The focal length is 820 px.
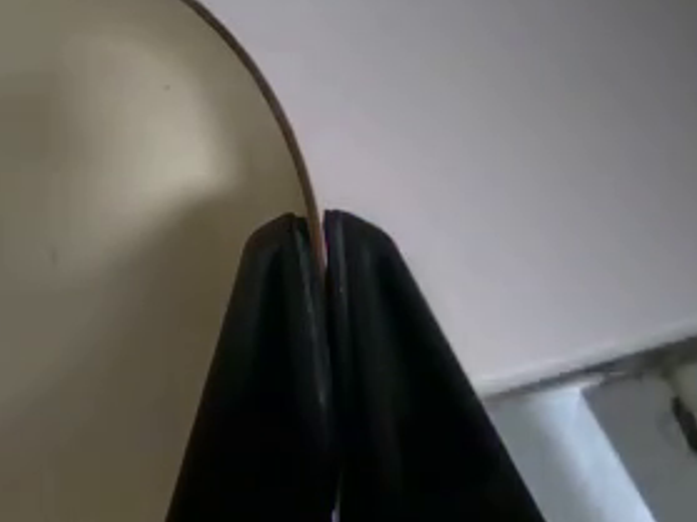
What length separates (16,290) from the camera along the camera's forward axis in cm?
16.2

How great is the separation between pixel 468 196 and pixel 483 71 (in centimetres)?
3.1

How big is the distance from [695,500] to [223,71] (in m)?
0.334

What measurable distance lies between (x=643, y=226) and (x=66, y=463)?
0.134 m

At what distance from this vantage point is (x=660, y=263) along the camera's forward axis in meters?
0.186

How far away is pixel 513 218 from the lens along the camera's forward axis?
19.0cm

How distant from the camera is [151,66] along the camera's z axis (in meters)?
0.153

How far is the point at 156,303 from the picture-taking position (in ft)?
0.518

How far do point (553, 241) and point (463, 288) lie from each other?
0.075 feet

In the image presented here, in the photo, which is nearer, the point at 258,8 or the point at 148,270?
the point at 148,270

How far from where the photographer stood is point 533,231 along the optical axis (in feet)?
0.620

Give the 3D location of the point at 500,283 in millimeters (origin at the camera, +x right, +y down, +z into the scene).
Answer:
(33, 5, 186)

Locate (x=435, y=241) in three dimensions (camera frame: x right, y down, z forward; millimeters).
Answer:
(19, -5, 189)

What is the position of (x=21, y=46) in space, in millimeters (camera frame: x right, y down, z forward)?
(-66, -43, 157)

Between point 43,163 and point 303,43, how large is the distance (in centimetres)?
7.3

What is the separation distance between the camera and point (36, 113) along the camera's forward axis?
0.527 ft

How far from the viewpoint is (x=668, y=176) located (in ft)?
0.627

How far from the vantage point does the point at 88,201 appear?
16.1 cm

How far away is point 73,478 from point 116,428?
13 mm
